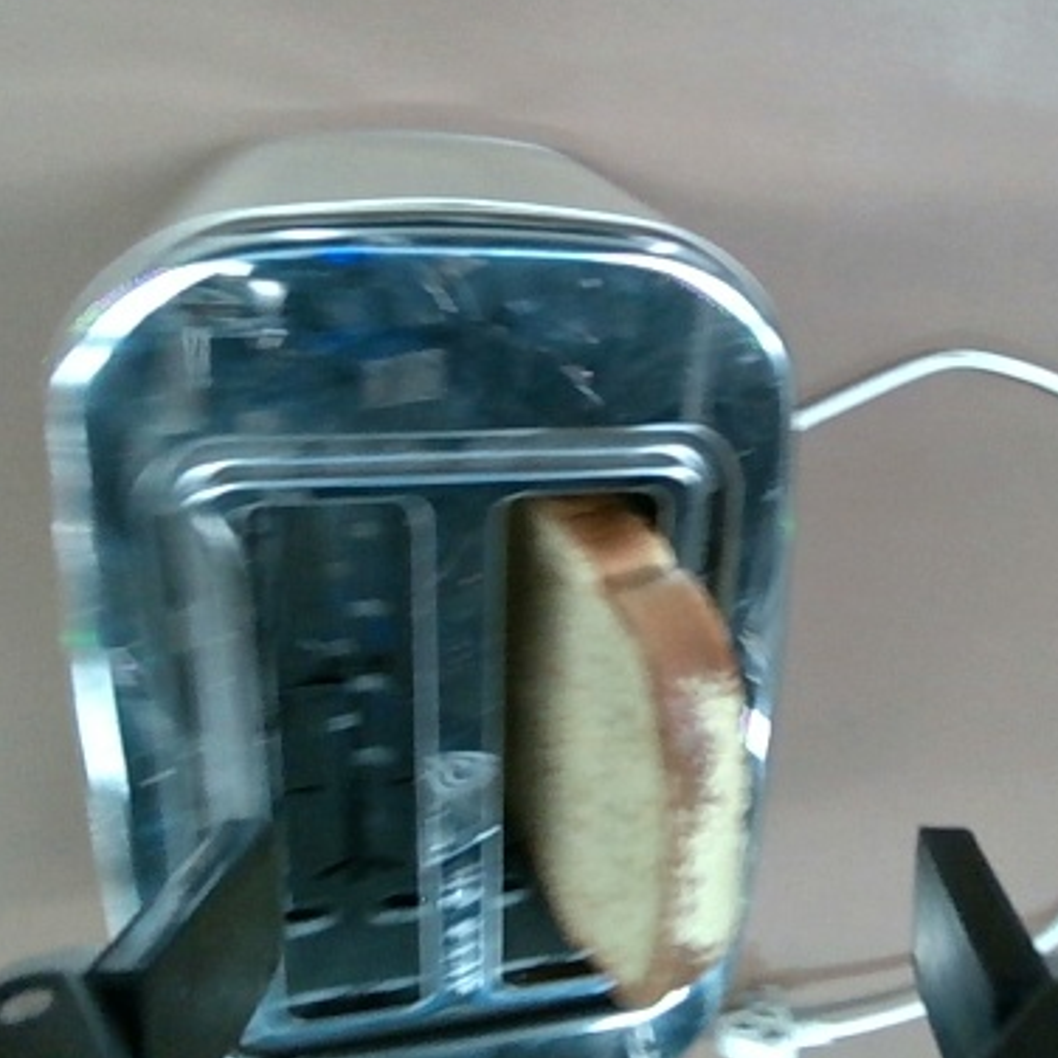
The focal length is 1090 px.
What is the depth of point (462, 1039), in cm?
27.3
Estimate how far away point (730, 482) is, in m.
0.238
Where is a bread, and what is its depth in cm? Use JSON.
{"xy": [634, 761], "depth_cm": 21.9}
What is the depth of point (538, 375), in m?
0.216
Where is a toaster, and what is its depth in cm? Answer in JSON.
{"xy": [406, 324], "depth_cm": 20.6}
